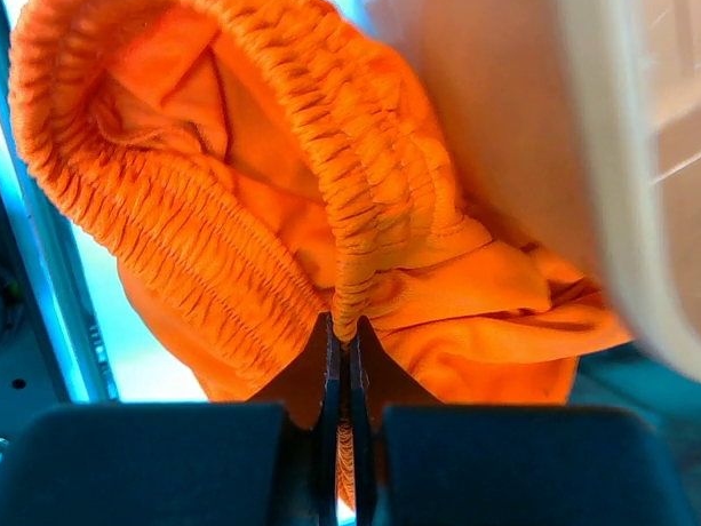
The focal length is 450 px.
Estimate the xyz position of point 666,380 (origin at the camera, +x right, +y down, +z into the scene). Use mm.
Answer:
(201, 75, 282)

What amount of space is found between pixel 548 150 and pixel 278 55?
72mm

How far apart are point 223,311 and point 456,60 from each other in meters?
0.135

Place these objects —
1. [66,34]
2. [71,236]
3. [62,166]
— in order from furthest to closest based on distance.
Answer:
[71,236] > [62,166] > [66,34]

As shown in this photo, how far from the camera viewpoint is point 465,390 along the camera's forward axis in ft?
0.661

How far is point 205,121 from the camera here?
0.625ft

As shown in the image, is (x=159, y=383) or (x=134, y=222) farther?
(x=159, y=383)

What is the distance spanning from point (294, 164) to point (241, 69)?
46 mm

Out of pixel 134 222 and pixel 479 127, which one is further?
pixel 134 222

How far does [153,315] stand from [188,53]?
110mm

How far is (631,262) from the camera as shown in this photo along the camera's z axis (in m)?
0.098

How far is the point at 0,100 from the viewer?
0.603 feet

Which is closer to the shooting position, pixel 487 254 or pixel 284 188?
pixel 487 254

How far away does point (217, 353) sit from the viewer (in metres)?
0.198

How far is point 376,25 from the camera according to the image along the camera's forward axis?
202 mm

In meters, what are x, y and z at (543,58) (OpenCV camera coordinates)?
(0.042, -0.044, 0.096)

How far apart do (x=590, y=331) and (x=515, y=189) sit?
90 millimetres

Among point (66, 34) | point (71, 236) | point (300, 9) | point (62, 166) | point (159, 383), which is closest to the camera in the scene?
point (300, 9)

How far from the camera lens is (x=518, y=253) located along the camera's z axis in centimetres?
18.3

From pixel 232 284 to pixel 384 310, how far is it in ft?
0.224

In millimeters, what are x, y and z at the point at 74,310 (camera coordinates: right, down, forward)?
(-139, 24, 223)

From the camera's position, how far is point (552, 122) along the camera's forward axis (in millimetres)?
105

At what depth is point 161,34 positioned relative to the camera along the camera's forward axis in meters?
0.166
